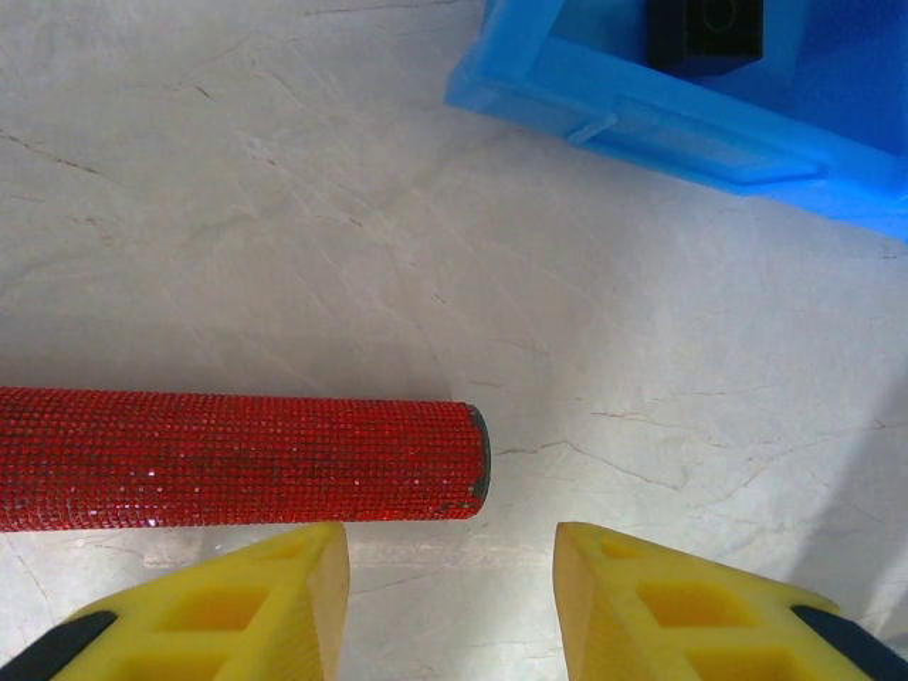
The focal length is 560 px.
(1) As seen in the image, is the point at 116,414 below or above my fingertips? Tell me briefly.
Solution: The point at 116,414 appears above the fingertips in the image.
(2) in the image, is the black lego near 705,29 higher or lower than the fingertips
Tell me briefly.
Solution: In the image, the black lego near 705,29 appears higher than the fingertips.
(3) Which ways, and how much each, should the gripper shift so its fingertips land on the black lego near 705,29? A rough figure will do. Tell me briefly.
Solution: The fingertips need to go 86 mm to the right, 86 mm up and 142 mm forward.
